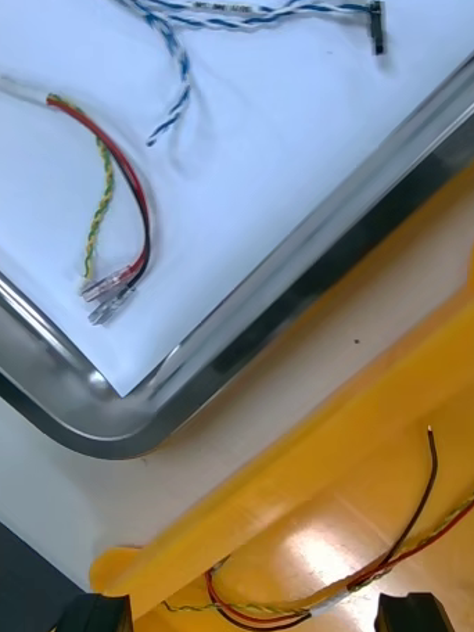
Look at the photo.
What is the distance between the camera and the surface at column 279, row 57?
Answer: Roughly 18.1cm.
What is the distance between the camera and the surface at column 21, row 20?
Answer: Roughly 19.6cm.
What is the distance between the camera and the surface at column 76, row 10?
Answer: Roughly 19.0cm.
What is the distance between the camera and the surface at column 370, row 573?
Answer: Roughly 24.5cm.
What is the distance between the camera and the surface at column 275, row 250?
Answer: Roughly 20.2cm.
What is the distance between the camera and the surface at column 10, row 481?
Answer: Roughly 28.5cm.
